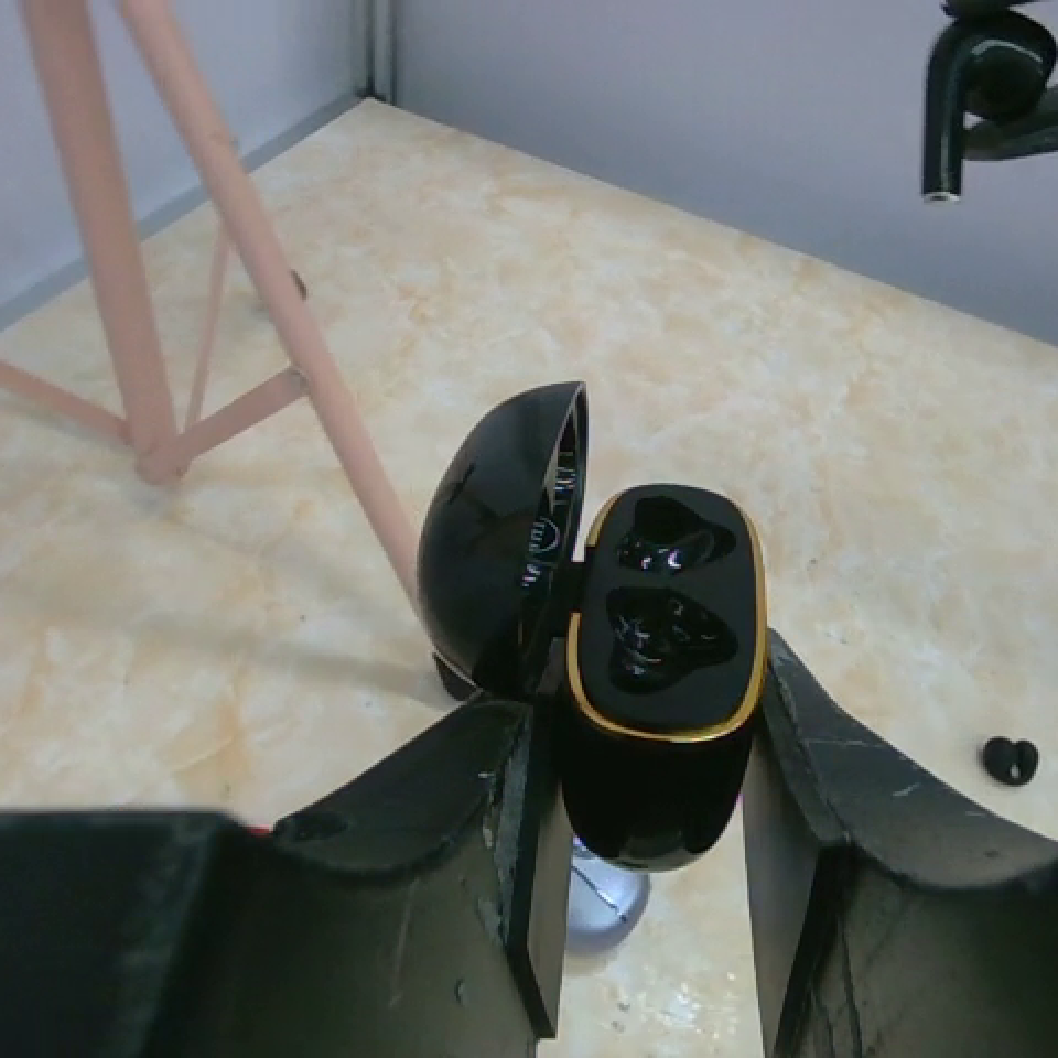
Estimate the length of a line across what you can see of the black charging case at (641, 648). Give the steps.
Actual size ~ 5.0 cm
Opposite edges: (470, 432), (742, 776)
Apparent size = sqrt((742 - 470)**2 + (776 - 432)**2) = 439 px
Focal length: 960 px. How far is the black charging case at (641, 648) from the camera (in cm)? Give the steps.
Depth = focal length * actual size / apparent size = 960 * 5.0 / 439 = 10.9 cm
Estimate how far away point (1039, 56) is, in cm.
14.0
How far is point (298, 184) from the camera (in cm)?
67.4
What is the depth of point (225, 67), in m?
0.654
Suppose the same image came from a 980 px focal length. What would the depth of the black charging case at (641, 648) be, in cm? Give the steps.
Depth = focal length * actual size / apparent size = 980 * 5.0 / 439 = 11.2 cm
